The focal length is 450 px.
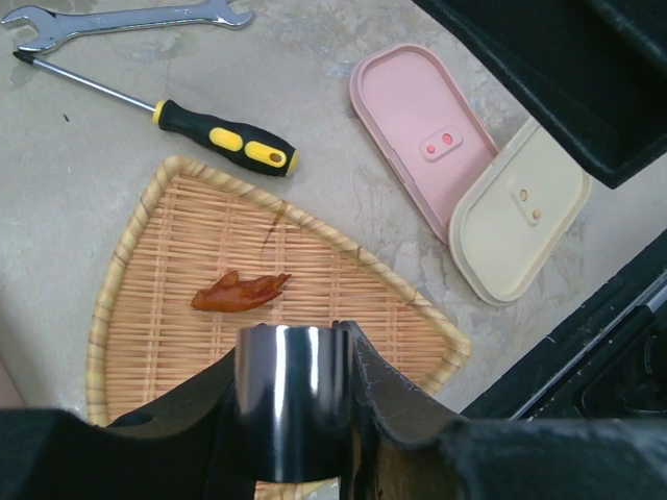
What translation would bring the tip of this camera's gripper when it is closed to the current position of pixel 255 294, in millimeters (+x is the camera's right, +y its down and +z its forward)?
(-43, 4, 146)

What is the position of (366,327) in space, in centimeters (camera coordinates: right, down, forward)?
(2.2, 5.3, 30.5)

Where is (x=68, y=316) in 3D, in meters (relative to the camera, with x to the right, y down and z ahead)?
(-0.166, 0.041, 0.277)

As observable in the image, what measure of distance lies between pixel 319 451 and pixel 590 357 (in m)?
0.371

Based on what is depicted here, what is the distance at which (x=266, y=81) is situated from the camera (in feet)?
1.163

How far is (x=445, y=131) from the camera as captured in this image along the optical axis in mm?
387

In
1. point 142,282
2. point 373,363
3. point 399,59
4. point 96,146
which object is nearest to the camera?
point 373,363

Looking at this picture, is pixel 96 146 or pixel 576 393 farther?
pixel 576 393

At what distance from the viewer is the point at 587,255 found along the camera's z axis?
1.364ft

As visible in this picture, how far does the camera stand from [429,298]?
356 millimetres

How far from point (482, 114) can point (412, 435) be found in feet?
1.322

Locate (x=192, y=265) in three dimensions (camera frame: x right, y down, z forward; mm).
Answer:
(-93, 10, 293)

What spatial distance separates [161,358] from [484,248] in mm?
254

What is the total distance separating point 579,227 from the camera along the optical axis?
42.1cm

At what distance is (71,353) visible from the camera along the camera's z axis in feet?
0.896

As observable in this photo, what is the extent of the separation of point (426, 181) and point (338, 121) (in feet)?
0.288

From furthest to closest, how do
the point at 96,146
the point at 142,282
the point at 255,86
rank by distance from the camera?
1. the point at 255,86
2. the point at 96,146
3. the point at 142,282

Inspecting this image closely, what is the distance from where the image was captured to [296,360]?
10.3 cm

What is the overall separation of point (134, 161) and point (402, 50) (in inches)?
9.42

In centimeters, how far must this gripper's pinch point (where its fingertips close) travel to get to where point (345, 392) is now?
4.3

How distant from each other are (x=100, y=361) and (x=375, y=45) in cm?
33.0

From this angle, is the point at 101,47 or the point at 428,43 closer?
the point at 101,47

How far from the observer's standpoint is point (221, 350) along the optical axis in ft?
0.971

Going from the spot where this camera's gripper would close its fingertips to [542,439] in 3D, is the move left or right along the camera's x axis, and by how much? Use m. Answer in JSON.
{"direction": "right", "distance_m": 0.024}

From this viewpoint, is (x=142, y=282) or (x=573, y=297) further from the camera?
(x=573, y=297)

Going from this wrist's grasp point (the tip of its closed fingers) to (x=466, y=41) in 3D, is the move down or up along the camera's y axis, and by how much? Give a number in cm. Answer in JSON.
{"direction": "up", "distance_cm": 7.7}

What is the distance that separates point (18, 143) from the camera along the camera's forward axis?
0.290 metres
